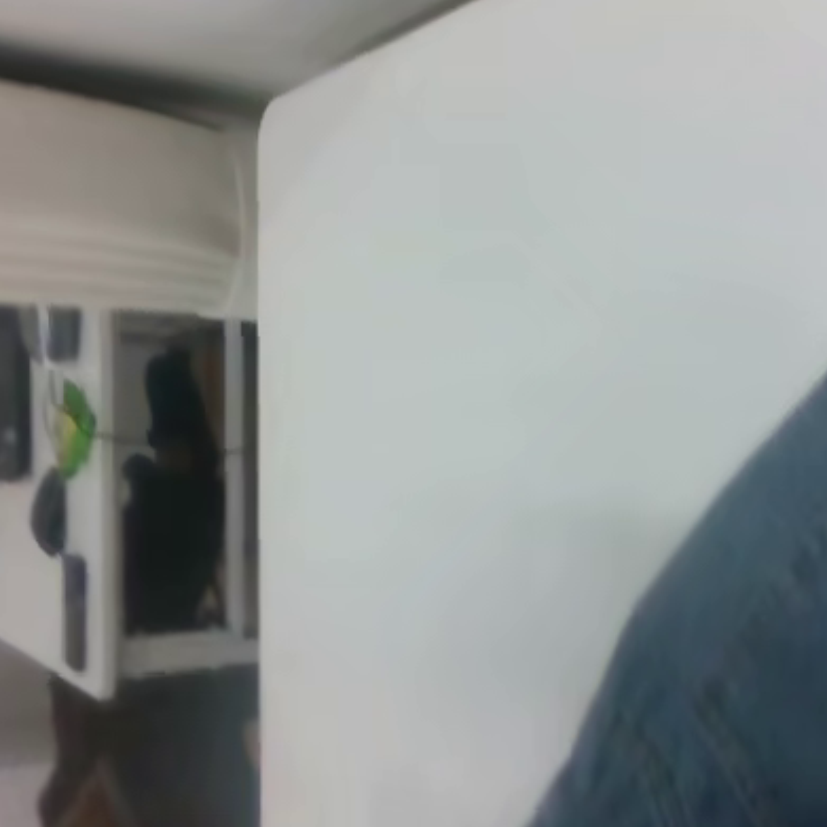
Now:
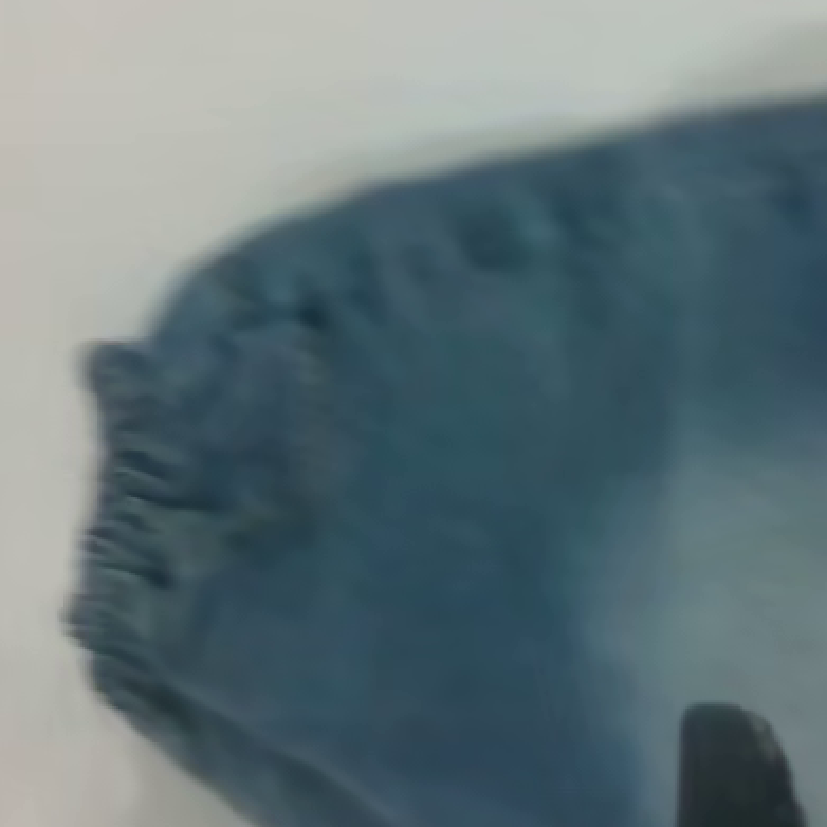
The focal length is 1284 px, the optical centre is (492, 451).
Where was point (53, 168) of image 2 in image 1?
[343, 419]
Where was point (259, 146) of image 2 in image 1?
[511, 349]
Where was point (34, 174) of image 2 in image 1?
[327, 429]
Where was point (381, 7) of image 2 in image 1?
[597, 219]
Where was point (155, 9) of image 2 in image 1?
[417, 275]
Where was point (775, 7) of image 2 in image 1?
out of view
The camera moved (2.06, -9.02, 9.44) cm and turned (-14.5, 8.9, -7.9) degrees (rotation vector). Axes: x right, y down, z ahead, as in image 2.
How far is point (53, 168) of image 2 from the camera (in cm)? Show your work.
In image 1: (343, 419)
Lens distortion: small
With the camera's turn undone = (343, 419) rotated by (14.5, -8.9, 7.9) degrees = (154, 42)
Shift in y = 42 - 168 = -126 px
Pixels from centre = 42 - 451 = -409 px
Depth = (focal length * move down - pixels from centre * move ahead) / shift = (1284 * (-9.02) - (-409) * 9.44) / (-126) = (-11581.68 - (-3860.96)) / (-126) = -7720.72 / (-126) = 61.3 cm
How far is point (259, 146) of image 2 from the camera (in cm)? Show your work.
In image 1: (511, 349)
Lens distortion: small
With the camera's turn undone = (511, 349) rotated by (14.5, -8.9, 7.9) degrees = (344, -5)
Shift in y = -5 - 146 = -151 px
Pixels from centre = -5 - 451 = -456 px
Depth = (focal length * move down - pixels from centre * move ahead) / shift = (1284 * (-9.02) - (-456) * 9.44) / (-151) = (-11581.68 - (-4304.64)) / (-151) = -7277.04 / (-151) = 48.2 cm
